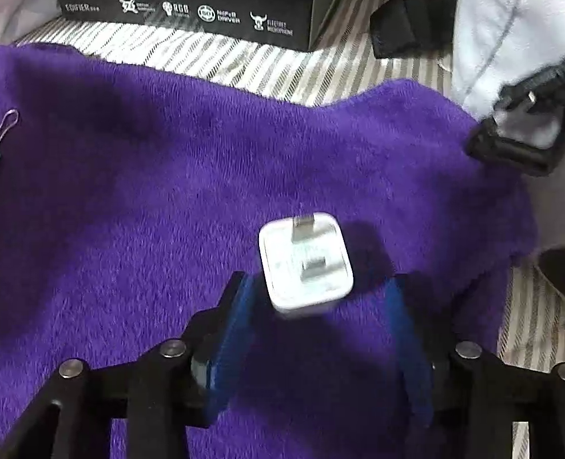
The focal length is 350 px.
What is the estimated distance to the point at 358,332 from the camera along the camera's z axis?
124 mm

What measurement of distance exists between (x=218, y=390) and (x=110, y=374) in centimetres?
2.9

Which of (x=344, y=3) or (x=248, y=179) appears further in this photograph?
(x=344, y=3)

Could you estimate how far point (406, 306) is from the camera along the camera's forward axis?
93 mm

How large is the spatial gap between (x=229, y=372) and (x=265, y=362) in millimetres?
40

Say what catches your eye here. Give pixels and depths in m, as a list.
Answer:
- white charger plug (305, 267): 0.105 m

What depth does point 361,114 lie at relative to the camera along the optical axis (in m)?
0.125

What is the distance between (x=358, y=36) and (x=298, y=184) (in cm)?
12.8

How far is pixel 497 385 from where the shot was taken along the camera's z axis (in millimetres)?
60

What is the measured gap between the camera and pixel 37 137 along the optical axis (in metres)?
0.157

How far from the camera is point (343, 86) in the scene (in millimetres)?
178

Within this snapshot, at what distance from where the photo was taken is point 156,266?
0.441ft

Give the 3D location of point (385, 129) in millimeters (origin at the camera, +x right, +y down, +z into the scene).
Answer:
(37, -36, 119)

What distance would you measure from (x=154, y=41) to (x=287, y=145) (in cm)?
14.1

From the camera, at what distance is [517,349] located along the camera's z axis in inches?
4.81

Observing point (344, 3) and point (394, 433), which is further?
point (344, 3)

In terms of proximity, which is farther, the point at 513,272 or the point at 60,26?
the point at 60,26

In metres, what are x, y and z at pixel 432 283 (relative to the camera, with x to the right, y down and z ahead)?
(0.053, 0.020, 0.117)
